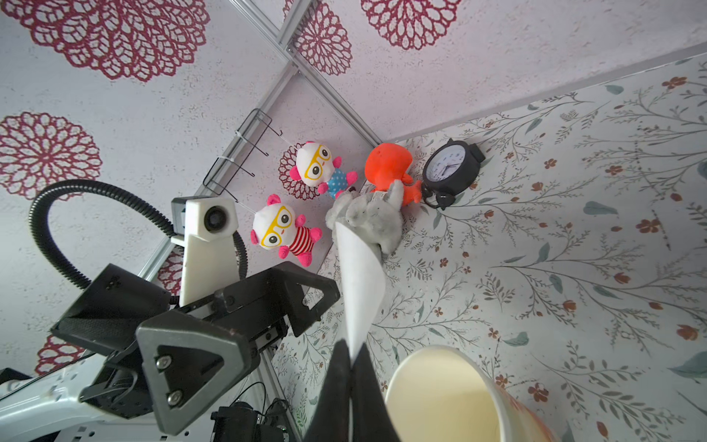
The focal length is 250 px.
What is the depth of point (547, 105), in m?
0.434
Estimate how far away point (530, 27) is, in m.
0.415
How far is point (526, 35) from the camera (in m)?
0.428
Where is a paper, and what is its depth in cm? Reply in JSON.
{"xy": [364, 297], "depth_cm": 9.9}
